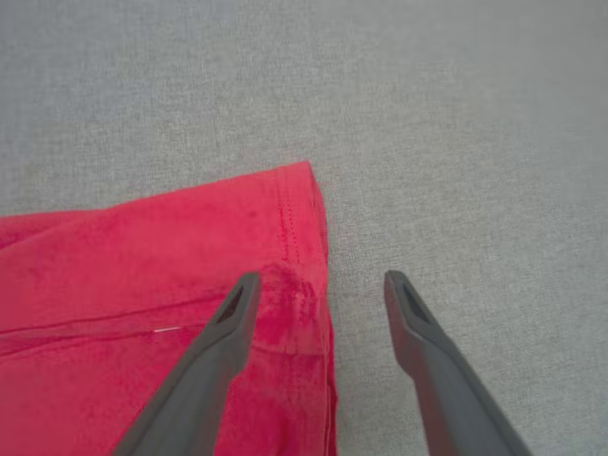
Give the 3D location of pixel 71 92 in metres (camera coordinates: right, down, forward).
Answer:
(-0.132, -0.077, 0.186)

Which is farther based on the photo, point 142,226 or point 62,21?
point 62,21

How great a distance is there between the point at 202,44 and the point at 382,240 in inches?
6.22

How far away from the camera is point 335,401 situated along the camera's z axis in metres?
0.14

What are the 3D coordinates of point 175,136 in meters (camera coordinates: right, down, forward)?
(-0.070, -0.050, 0.178)

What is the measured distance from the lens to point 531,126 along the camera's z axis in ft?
0.62

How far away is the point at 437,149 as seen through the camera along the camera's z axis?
181 millimetres

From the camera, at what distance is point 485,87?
19.4 centimetres

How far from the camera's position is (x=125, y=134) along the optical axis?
178mm

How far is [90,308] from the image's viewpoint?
13.7 cm

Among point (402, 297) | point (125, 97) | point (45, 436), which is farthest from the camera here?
point (125, 97)

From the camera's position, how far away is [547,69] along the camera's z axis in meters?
0.20

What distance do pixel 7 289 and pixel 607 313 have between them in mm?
306

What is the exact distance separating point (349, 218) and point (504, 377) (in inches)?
4.66

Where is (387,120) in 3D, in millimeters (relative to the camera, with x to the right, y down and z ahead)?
(49, -62, 184)

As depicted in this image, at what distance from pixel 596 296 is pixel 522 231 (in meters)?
0.06

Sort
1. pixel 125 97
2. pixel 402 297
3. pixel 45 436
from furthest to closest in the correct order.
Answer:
pixel 125 97 > pixel 45 436 > pixel 402 297

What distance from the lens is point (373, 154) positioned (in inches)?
7.02

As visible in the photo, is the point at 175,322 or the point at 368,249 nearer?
the point at 175,322

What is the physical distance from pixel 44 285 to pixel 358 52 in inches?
8.12

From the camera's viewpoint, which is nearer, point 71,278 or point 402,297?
point 402,297

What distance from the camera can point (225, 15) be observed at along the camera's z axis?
203 mm

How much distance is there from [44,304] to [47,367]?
28 millimetres
